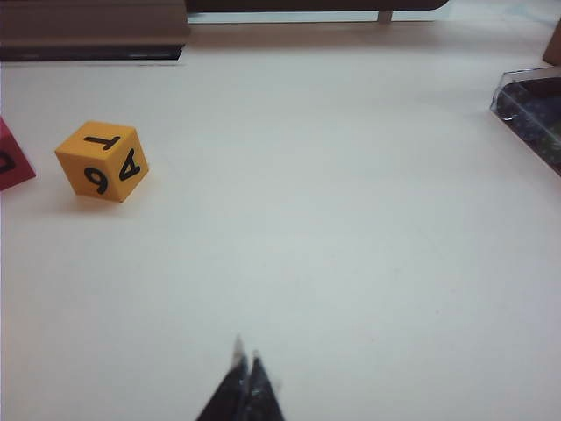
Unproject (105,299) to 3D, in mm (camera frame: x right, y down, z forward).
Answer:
(-133, 67, 296)

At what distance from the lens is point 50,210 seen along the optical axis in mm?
365

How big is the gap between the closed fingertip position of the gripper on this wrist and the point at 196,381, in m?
0.177

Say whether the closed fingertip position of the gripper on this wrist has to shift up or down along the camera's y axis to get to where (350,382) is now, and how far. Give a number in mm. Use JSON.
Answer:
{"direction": "down", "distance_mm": 71}

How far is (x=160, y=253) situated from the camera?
0.325 meters

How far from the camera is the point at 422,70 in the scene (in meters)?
0.550

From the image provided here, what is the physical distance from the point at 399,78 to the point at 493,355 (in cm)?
38.6

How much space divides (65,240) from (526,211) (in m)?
0.400

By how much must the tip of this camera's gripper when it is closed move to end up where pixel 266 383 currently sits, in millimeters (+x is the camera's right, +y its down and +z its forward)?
(-3, 72, 154)

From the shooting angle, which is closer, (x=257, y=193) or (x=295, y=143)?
(x=257, y=193)

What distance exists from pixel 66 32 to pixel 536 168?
695mm

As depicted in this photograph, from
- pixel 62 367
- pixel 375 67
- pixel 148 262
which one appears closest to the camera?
pixel 62 367

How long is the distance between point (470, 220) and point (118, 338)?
294mm

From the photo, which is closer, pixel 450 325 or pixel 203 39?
pixel 450 325

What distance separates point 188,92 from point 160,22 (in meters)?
0.197

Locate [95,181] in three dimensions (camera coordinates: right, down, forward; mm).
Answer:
(-170, -24, 360)

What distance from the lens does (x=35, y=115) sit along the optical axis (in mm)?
482

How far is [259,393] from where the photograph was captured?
0.082m

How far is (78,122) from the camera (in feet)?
1.539

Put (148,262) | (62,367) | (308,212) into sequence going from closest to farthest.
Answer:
(62,367) < (148,262) < (308,212)

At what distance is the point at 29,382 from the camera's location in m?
0.252

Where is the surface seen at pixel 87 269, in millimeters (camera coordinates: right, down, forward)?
(-156, 48, 315)

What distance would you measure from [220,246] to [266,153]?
13.2 centimetres

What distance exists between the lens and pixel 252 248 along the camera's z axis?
0.329 meters

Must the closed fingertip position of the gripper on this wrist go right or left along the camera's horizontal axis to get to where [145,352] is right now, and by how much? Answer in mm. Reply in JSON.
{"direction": "left", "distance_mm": 84}

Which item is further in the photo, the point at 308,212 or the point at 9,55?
the point at 9,55

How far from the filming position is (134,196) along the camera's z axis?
14.82 inches
